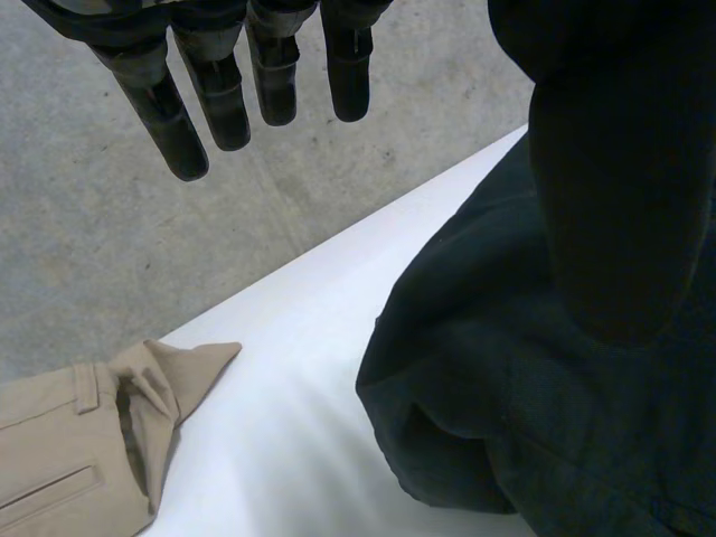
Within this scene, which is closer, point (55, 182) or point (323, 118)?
point (55, 182)

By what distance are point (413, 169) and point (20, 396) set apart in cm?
64.0

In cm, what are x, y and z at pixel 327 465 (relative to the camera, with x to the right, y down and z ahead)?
(-2.0, 12.4, 27.9)

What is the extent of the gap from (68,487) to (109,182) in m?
0.42

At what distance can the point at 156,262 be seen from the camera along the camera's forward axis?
62.0 cm

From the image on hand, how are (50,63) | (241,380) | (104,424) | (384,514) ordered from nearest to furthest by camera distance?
(384,514)
(104,424)
(241,380)
(50,63)

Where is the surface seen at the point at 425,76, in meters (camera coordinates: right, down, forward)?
(0.115, -0.339, 0.758)

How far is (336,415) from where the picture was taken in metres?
0.32

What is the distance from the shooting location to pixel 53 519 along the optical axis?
26.9 centimetres

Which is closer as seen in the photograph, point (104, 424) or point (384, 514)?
point (384, 514)

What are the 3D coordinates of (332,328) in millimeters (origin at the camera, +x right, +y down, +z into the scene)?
(-26, 56, 436)

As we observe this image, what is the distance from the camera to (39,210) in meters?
0.55

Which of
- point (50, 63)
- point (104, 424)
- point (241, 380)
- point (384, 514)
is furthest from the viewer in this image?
point (50, 63)

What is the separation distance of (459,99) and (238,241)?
18.56 inches

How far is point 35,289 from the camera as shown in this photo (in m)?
0.56

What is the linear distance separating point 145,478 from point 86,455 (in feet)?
0.17

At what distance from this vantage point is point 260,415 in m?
0.35

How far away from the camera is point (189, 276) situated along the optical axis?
2.112ft

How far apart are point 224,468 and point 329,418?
0.276ft

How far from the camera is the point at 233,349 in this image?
46.2 cm

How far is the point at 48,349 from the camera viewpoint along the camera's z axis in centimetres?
58.0

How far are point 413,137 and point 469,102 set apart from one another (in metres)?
0.14

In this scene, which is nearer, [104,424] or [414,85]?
[104,424]
